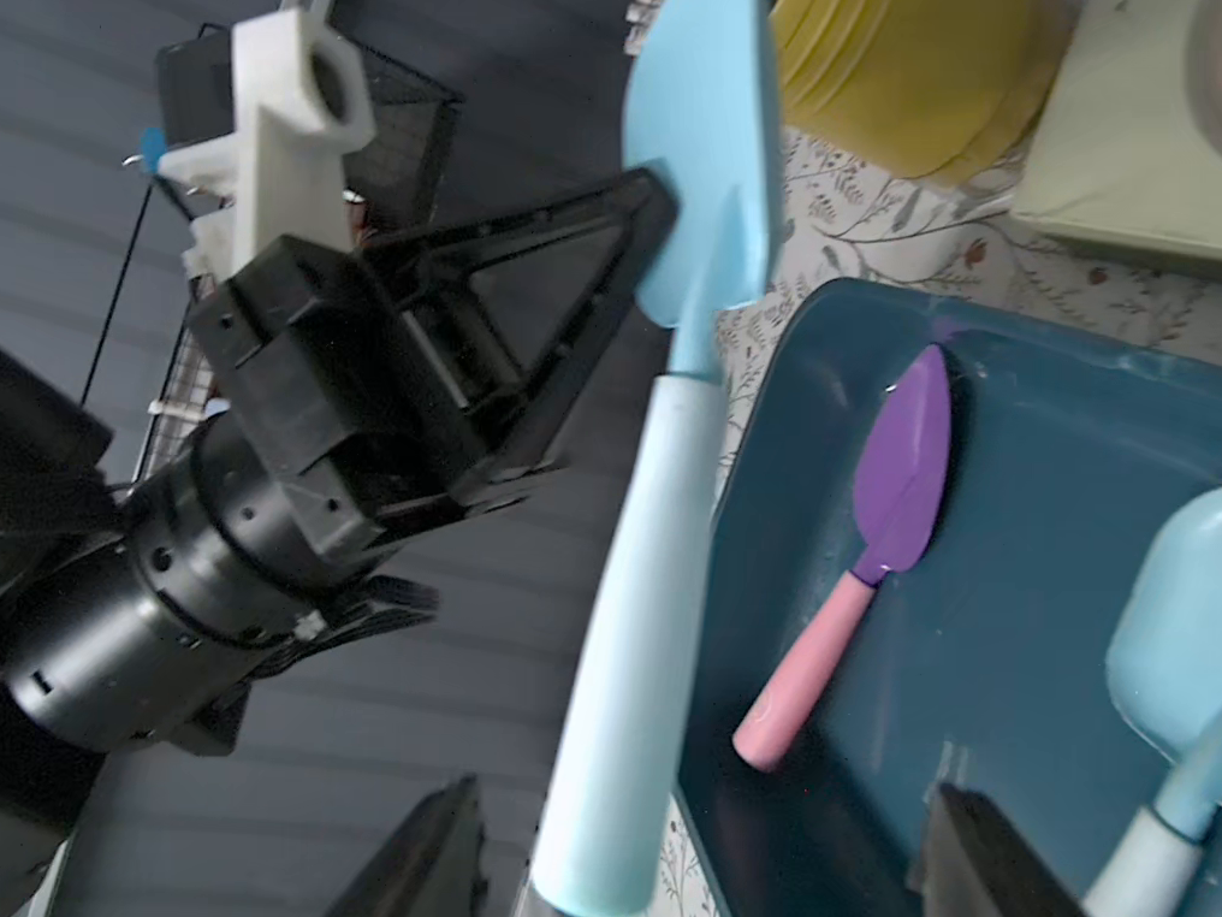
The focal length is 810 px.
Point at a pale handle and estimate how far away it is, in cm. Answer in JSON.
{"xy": [775, 721], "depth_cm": 39.7}
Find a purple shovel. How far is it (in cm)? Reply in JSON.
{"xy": [903, 460], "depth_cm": 39.0}
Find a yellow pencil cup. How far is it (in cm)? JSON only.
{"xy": [919, 18], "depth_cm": 32.2}
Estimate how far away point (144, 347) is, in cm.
58.1
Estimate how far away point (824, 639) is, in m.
0.395
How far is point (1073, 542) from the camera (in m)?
0.304
